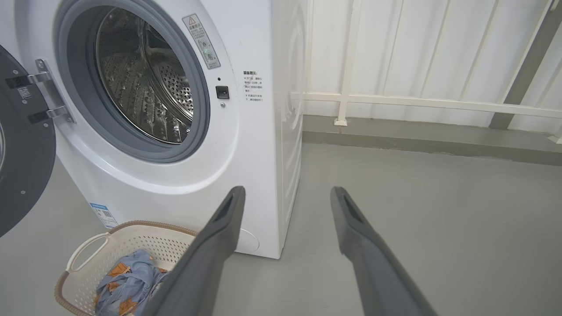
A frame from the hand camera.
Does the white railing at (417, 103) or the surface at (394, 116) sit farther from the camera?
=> the surface at (394, 116)
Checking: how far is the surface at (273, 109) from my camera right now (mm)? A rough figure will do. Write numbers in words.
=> three hundred fifty millimetres
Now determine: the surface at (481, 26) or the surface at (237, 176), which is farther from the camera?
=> the surface at (481, 26)
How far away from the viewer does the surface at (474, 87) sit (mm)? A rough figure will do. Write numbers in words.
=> one thousand seven millimetres
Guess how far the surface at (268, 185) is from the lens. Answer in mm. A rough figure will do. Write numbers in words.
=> four hundred thirty-three millimetres
